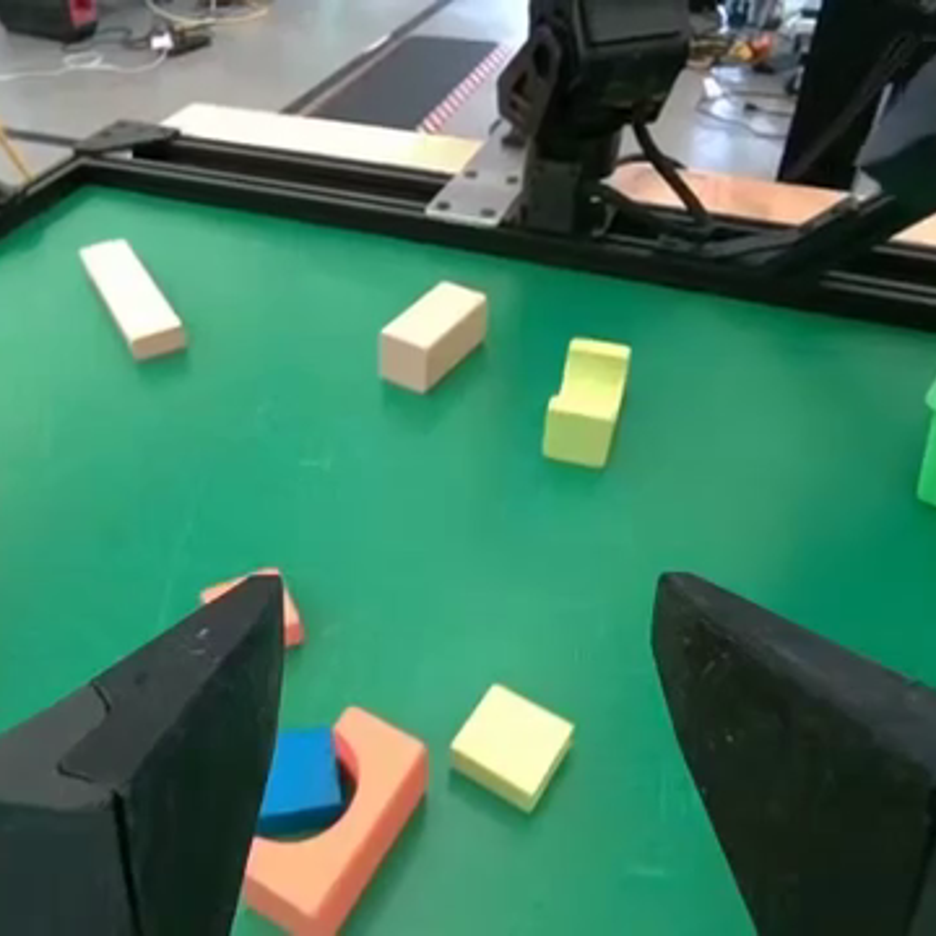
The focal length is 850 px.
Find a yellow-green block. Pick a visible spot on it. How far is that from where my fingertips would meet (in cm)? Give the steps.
Where the fingertips would meet: at (467, 623), depth ≈ 11.0 cm
Yellow-green block: at (583, 404), depth ≈ 38.8 cm
Forward = object depth - fingertip depth = 38.8 - 11.0 = 27.8 cm
Right of the fingertips ≈ 7.9 cm
Down from the fingertips ≈ -5.2 cm
Straight-line distance = sqrt(forward^2 + right^2 + down^2) = sqrt(27.8^2 + 7.9^2 + (-5.2)^2) = 29.4 cm
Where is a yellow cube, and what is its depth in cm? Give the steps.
Position in the image: (513, 742)
Edges: (466, 721), (554, 771)
Size in pixels = sqrt((554 - 466)^2 + (771 - 721)^2) = 101 px
Physical size ≈ 3.2 cm
Distance = focal length * physical size / size in pixels = 850 * 3.2 / 101 = 26.9 cm
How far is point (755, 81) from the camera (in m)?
3.126
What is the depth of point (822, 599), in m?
0.331
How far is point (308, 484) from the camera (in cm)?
39.2
